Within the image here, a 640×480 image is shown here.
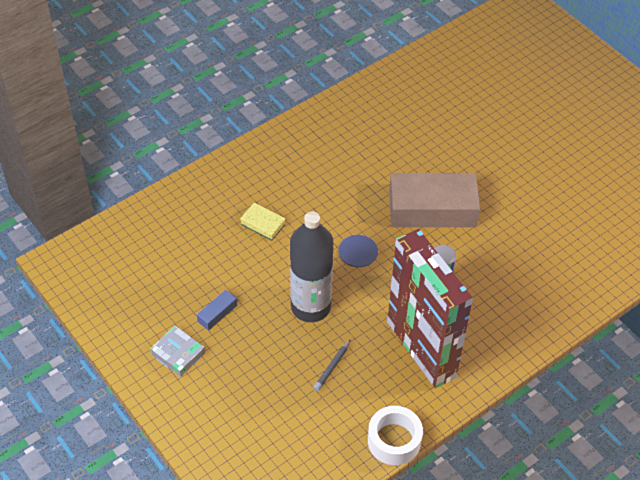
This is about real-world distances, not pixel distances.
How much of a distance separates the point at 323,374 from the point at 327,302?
15.8 cm

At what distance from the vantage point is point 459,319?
230.0 cm

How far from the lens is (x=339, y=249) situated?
269.0cm

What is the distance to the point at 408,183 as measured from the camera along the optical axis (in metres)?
2.726

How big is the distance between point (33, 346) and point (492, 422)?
4.535 ft

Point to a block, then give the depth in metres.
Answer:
(216, 310), 2.554 metres

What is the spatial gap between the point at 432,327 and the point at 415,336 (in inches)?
4.32

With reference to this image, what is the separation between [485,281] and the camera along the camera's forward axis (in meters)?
2.648

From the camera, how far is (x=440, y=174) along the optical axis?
2743 millimetres

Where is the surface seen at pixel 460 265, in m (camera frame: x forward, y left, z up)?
(2.673, -0.313, -0.057)

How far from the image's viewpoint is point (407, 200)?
2.696m

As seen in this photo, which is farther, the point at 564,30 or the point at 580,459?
the point at 580,459

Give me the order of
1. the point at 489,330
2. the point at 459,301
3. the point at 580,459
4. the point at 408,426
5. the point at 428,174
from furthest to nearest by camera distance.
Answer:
the point at 580,459 > the point at 428,174 > the point at 489,330 > the point at 408,426 > the point at 459,301

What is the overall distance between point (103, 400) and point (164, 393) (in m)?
1.087

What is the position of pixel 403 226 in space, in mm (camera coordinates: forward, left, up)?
(2732, -190, 31)

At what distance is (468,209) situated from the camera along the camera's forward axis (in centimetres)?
268.4

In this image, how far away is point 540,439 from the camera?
3.443 m
